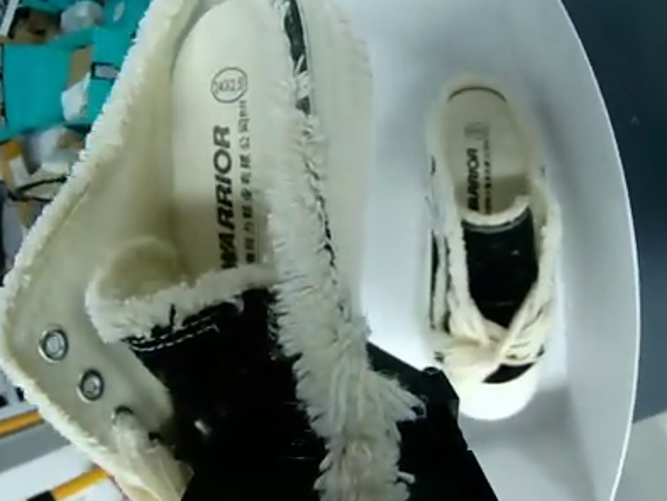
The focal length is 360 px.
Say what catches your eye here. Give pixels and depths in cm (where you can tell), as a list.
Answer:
- white shoebox [595,183]: 15.5 cm
- shoe [207,202]

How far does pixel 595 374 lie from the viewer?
17.8 centimetres

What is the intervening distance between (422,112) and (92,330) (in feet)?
0.923

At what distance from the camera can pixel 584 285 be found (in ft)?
0.647

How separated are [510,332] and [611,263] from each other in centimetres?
7.4

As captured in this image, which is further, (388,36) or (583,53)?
(388,36)

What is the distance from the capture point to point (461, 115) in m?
0.242

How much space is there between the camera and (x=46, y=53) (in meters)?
0.929

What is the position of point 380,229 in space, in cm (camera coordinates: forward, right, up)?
(29.9, 3.9, 1.7)

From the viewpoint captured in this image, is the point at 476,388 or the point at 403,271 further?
the point at 403,271

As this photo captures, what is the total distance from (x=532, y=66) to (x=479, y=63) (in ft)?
0.190

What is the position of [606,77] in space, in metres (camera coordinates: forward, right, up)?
(0.219, 0.243, 0.144)

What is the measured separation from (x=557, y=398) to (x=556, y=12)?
0.295m

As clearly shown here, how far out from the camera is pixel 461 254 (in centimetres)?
18.7

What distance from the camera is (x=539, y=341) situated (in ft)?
0.623

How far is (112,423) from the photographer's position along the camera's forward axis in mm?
76

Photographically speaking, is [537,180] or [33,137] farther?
[33,137]

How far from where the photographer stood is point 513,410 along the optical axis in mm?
221
